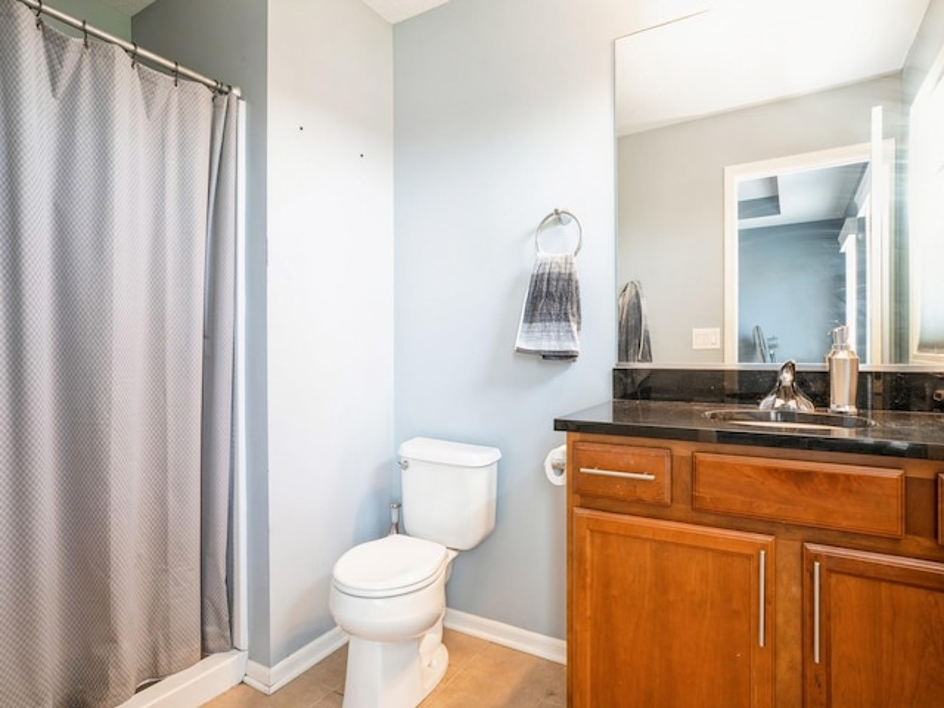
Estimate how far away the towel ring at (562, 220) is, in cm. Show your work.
Endpoints: (534, 235), (583, 235)
Real size: about 17.4 cm
Apparent size = 583 - 534 = 49 px
Focal length: about 500 px
Depth = focal length * real size / apparent size = 500 * 17.4 / 49 = 177.6 cm
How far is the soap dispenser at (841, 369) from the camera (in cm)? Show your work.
Endpoints: (842, 325), (842, 412)
Real size: about 23.3 cm
Apparent size = 412 - 325 = 87 px
Depth = focal length * real size / apparent size = 500 * 23.3 / 87 = 133.9 cm
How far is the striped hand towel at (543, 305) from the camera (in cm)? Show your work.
Endpoints: (553, 254), (546, 357)
Real size: about 35.4 cm
Apparent size = sqrt((553 - 546)^2 + (357 - 254)^2) = 103 px
Depth = focal length * real size / apparent size = 500 * 35.4 / 103 = 171.8 cm
